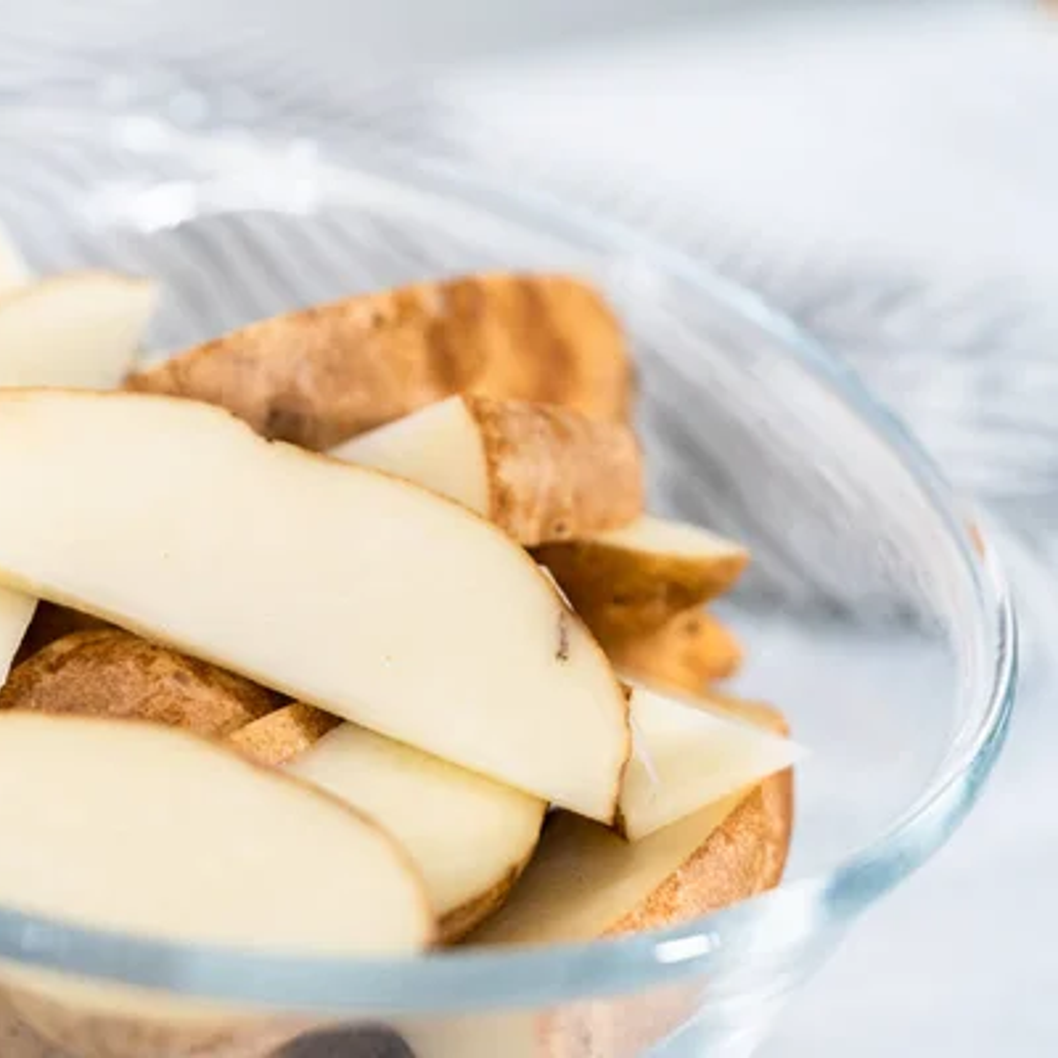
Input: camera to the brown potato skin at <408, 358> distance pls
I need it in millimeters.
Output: Approx. 507 mm
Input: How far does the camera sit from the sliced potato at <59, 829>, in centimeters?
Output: Approx. 37.0 cm
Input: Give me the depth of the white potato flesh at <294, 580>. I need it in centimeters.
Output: Approx. 42.6 cm
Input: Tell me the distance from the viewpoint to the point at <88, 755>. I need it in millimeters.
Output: Approx. 379 mm
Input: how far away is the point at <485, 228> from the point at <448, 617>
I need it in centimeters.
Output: Approx. 18.7 cm
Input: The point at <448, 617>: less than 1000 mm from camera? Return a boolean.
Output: True
